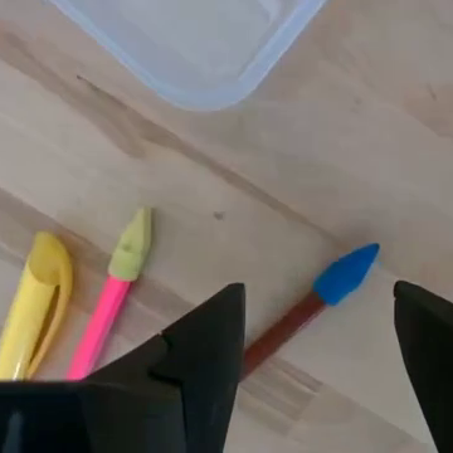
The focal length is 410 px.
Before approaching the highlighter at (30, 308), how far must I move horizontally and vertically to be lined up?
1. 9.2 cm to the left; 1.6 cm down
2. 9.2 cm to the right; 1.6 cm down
1
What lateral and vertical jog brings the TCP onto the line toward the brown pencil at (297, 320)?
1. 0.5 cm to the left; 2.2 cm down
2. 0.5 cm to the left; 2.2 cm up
1
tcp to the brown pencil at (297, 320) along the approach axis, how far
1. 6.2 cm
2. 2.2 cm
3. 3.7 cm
2
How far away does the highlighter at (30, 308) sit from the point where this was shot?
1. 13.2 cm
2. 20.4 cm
1
